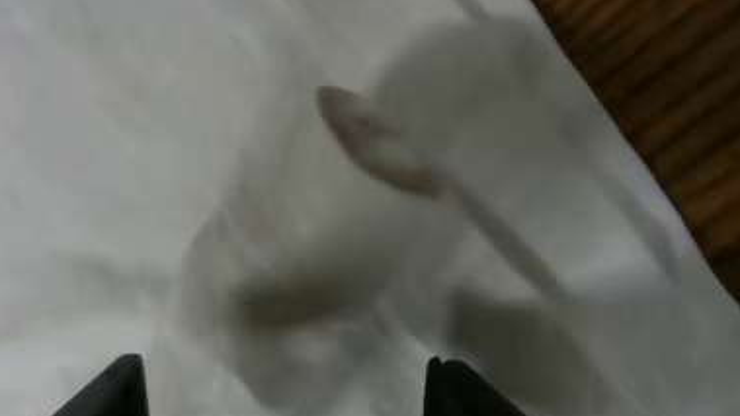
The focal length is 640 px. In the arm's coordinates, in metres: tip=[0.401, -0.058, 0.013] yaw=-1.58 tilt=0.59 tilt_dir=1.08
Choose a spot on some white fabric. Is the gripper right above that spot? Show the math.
White fabric: at (36, 186)
Spot straight below the gripper: (369, 326)
Error right in the picture: about -0.094 m
Error up in the picture: about 0.014 m
Picture right, in the arm's axes = (cos(yaw), sin(yaw)) = (cos(-1.58), sin(-1.58)) = (-0.009, -1.000)
Picture up, in the arm's axes = (-sin(yaw), cos(yaw)) = (1.000, -0.009)
Move = error right * picture right + error up * picture up = -0.094 * (-0.009, -1.000) + 0.014 * (1.000, -0.009) = (0.015, 0.094) m
Goal = tip + move = (0.401, -0.058) + (0.015, 0.094) = (0.416, 0.036) m
Length of the move = sqrt(0.015^2 + 0.094^2) = 0.095 m
Lined up (within 0.02 m)? 0.095 >= 0.02, so no
